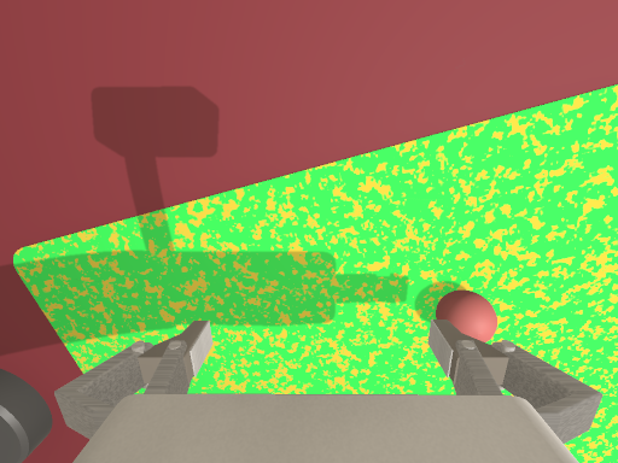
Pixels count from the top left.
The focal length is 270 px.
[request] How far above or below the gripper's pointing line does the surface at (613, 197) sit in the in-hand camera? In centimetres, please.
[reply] up: 5.8
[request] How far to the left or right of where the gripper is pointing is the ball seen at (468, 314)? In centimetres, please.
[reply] right: 7.8
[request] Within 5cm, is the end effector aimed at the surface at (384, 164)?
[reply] No.
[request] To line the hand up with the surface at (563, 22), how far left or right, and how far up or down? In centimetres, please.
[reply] right: 10.9, up: 13.7
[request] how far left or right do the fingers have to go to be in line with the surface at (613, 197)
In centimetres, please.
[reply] right: 15.5
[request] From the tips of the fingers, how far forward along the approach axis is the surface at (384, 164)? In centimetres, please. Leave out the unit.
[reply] 4.2
